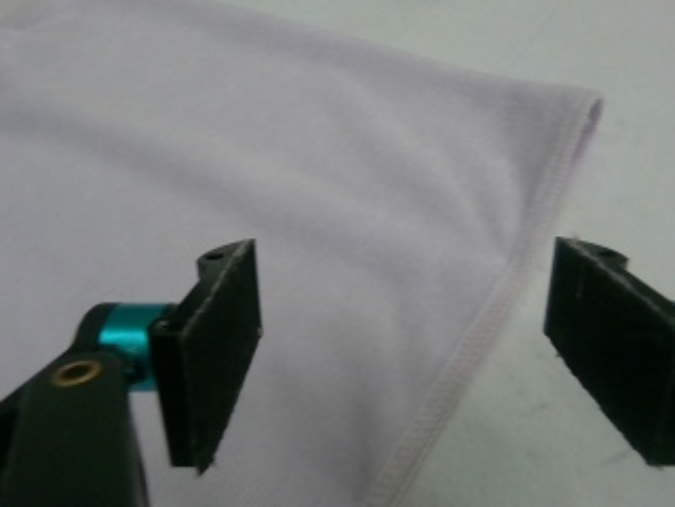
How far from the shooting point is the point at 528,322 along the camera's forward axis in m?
0.149

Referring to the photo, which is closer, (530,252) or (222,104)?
(530,252)

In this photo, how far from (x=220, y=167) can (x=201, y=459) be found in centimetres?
15.9

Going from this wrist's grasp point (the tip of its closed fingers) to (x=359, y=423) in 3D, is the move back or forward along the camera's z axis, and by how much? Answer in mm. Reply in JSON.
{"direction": "forward", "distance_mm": 23}

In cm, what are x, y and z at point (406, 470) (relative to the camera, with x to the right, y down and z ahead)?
(1.9, 6.0, 12.6)

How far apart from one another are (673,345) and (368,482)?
89 millimetres

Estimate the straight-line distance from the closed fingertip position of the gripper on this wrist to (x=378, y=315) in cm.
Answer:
4.7

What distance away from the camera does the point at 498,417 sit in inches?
5.19

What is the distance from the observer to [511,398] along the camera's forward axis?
135 millimetres

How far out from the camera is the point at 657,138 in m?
0.195

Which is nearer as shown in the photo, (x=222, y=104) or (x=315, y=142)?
(x=315, y=142)

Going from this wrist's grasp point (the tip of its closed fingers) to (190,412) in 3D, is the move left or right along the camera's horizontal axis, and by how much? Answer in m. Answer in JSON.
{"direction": "left", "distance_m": 0.036}

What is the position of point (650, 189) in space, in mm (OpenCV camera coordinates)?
(126, -26, 179)

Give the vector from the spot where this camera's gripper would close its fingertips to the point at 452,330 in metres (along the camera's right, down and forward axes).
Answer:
(0.025, 0.019, 0.038)

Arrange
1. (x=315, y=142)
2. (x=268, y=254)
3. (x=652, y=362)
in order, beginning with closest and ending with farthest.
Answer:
(x=652, y=362)
(x=268, y=254)
(x=315, y=142)

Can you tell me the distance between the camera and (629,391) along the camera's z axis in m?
0.072

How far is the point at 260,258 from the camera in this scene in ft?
0.582

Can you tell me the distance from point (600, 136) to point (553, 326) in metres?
0.145

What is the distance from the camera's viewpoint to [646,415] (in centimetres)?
6.8

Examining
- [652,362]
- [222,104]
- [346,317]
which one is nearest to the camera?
[652,362]

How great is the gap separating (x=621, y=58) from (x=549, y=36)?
0.040 meters

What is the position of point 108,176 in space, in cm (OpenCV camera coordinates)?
(-10.6, -3.6, 21.7)

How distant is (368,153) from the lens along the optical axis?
0.208 m

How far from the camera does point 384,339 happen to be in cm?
15.1

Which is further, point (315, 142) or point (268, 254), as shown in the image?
point (315, 142)

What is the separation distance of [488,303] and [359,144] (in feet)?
0.321

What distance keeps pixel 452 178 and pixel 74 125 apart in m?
0.198
